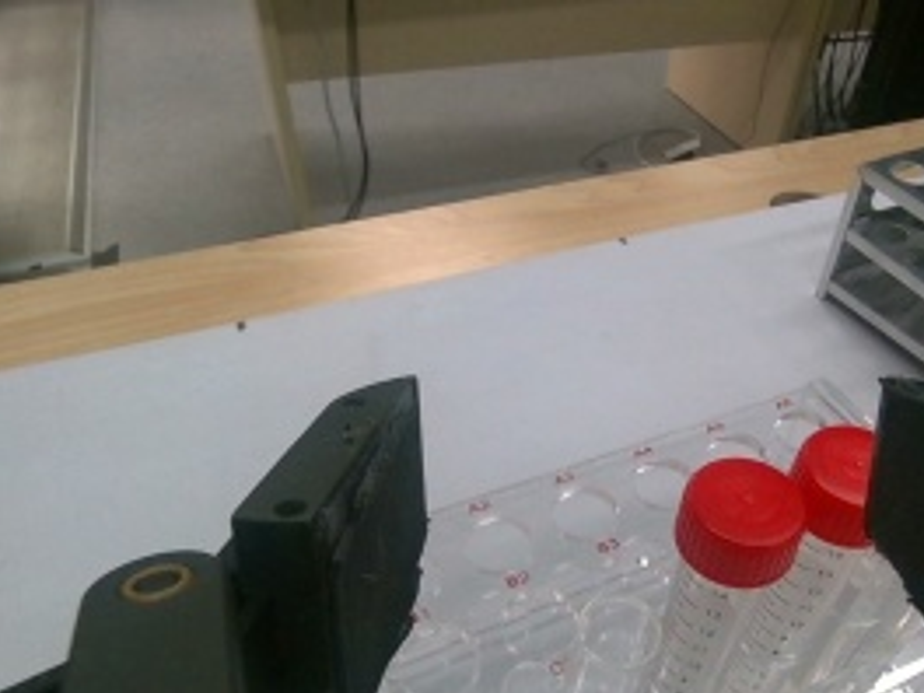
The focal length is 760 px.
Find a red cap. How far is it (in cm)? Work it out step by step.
Pixel: (736, 526)
Opposite edges: (725, 582), (754, 463)
Span in the image = √((754 − 725)² + (582 − 463)²) = 122 px
Real span ≈ 2.1 cm
Distance = focal length × real span ÷ span in the image = 760 × 2.1 ÷ 122 = 13.1 cm
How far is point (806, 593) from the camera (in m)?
0.15
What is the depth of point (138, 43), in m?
2.38
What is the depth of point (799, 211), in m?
0.45
